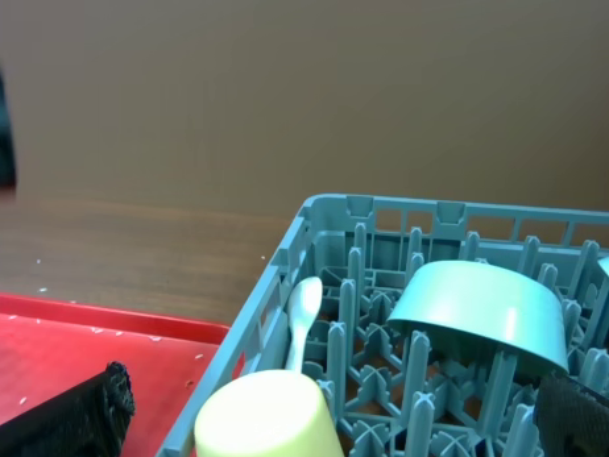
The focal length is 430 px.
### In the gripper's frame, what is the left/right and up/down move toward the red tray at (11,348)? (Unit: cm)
left: 28.8 / down: 17.6

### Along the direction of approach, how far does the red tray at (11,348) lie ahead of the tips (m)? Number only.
0.227

